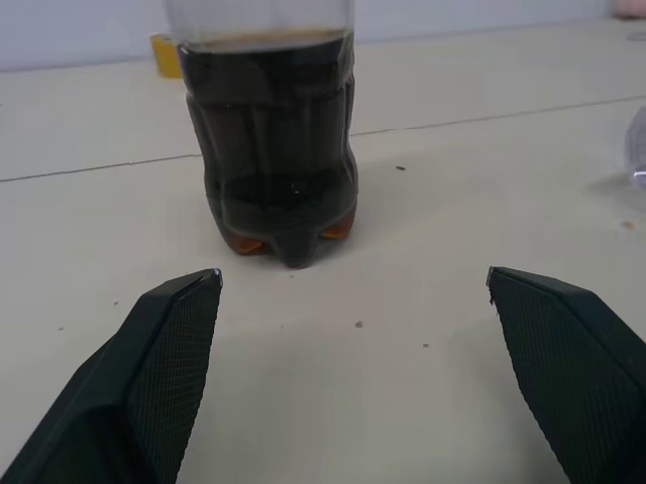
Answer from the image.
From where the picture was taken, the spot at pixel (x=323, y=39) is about 0.126 m away.
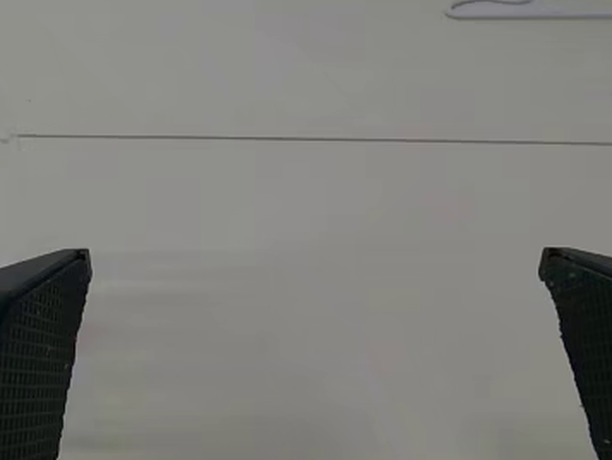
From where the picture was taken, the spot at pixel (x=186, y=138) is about 0.286 m away.
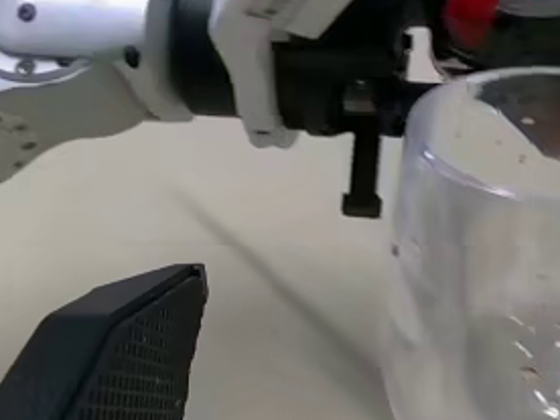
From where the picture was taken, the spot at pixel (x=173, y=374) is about 0.094 m away.
